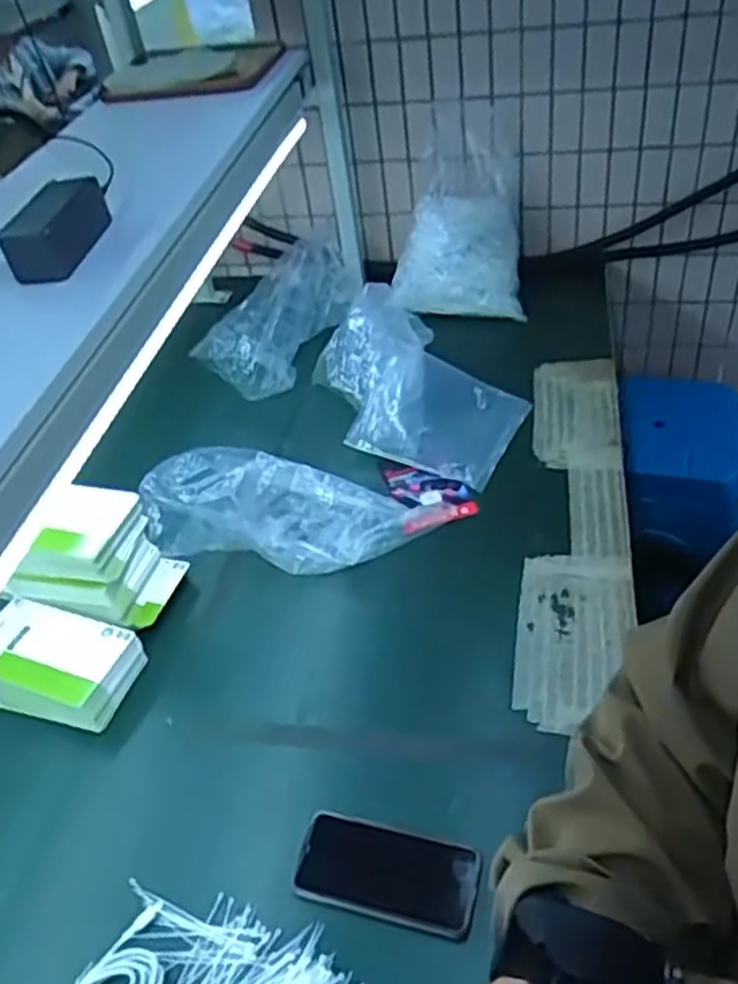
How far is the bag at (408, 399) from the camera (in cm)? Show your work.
Edge pixels: (331, 336), (494, 471)
Physical size parallel to the image plane ≈ 32.8 cm
Size in the image = √((494 − 331)² + (471 − 336)²) = 212 px
Focal length ≈ 800 px
Depth = focal length × physical size ÷ size in the image = 800 × 32.8 ÷ 212 = 123.8 cm
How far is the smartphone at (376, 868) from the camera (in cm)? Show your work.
Edge pixels: (301, 849), (476, 898)
Physical size parallel to the image plane ≈ 16.7 cm
Size in the image = √((476 − 301)² + (898 − 849)²) = 182 px
Depth = focal length × physical size ÷ size in the image = 800 × 16.7 ÷ 182 = 73.4 cm
